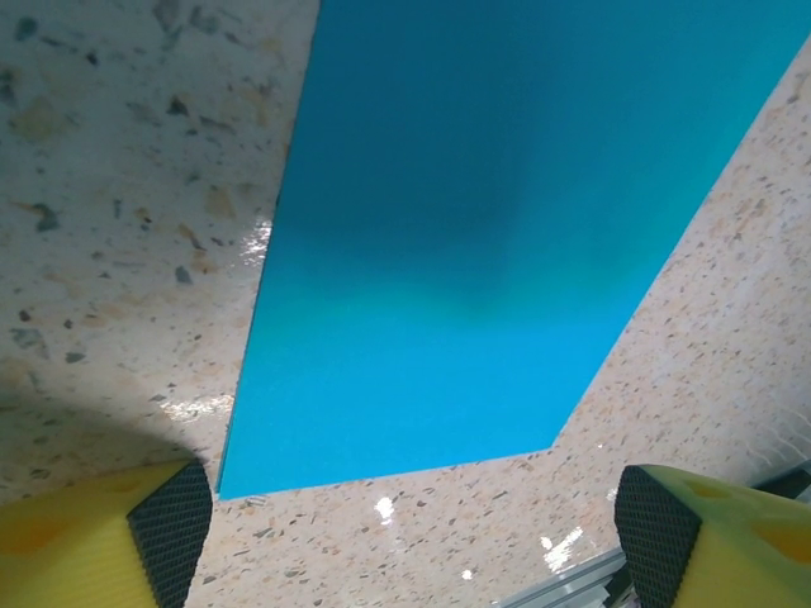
In camera terms, does the TCP go up or down to point at the teal paper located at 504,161? Tell me briefly. -> In the picture, up.
Could you estimate how far the teal paper is from the camera in centimetres? No need to be exact. Tell me briefly. -> The camera is 8 cm from the teal paper.
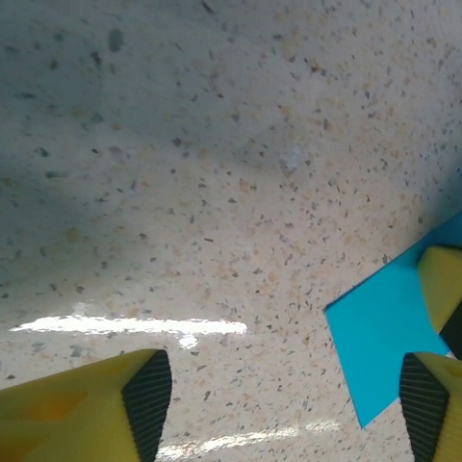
Could you estimate how far the teal paper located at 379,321 is from the camera in centimetres? No need to be exact. Tell me briefly. -> The camera is 19 cm from the teal paper.
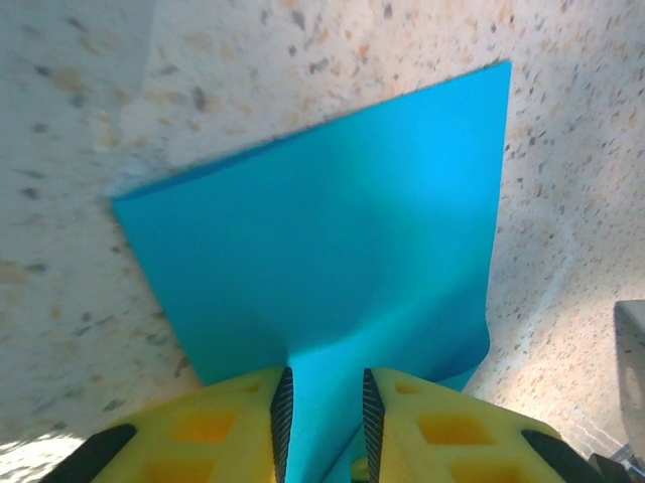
Could you estimate how far the teal paper located at 326,252 is from the camera in centimetres? No need to be exact. Answer in a sentence. -> The camera is 9 cm from the teal paper located at 326,252.
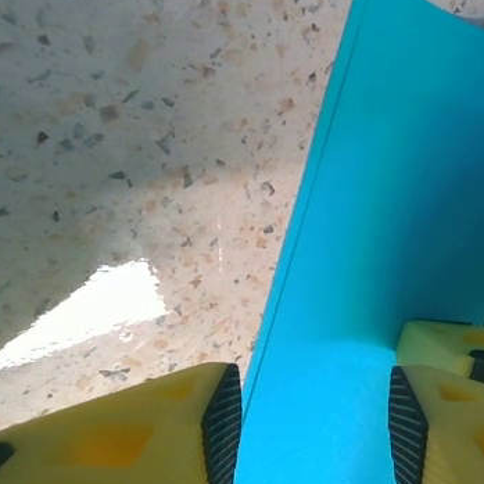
Could you estimate how far the teal paper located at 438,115 is from the camera in centimetres? No need to be exact. Tell me briefly. -> The camera is 15 cm from the teal paper.
